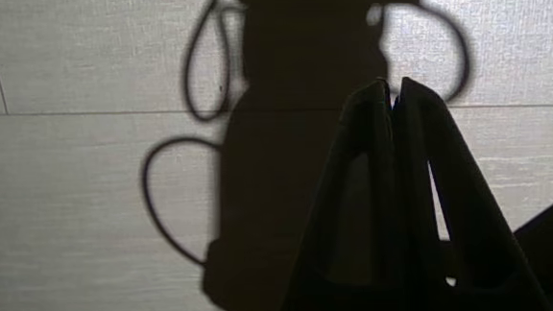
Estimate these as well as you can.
The surface at (63, 202) sits 52.6 centimeters from the camera.
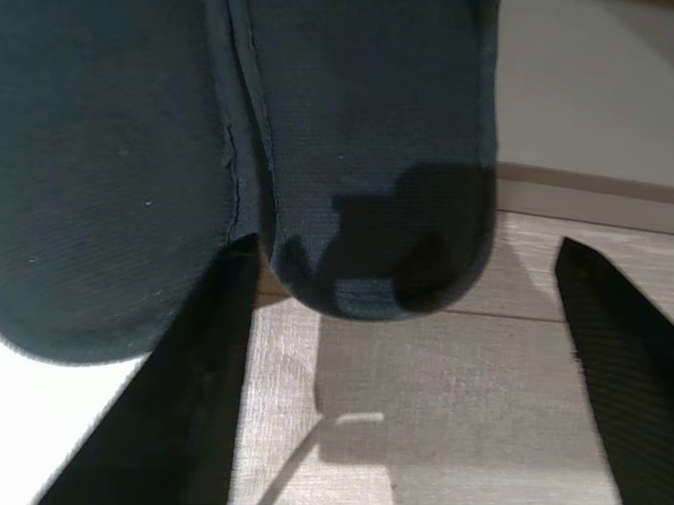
The surface at (375, 419) sits 23.6 centimeters from the camera.
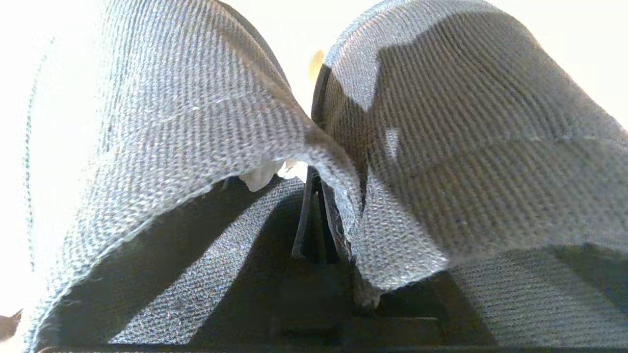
The surface at (285, 56) sits 39.6 centimeters from the camera.
